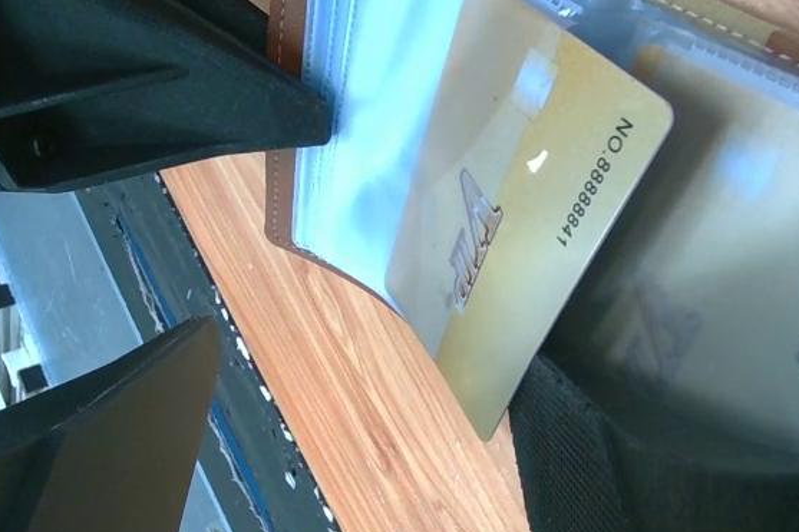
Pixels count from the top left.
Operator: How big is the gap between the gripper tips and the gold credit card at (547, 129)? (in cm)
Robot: 6.9 centimetres
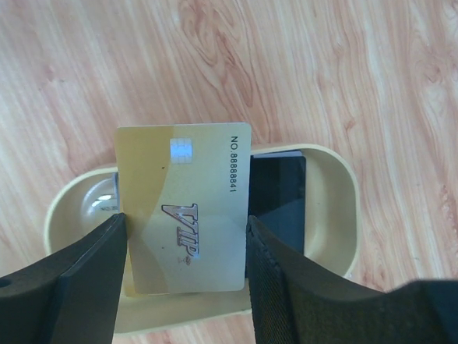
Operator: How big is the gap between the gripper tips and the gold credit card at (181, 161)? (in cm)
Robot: 3.1 centimetres
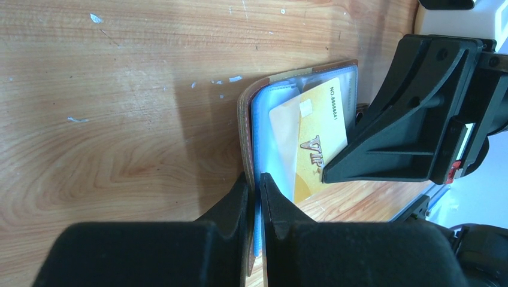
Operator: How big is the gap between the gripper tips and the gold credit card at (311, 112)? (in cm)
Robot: 6.1 centimetres
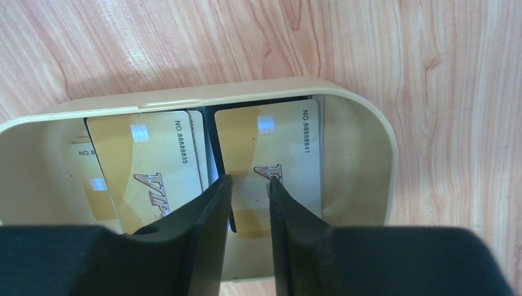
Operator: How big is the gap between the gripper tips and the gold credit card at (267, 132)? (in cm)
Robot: 3.1 centimetres
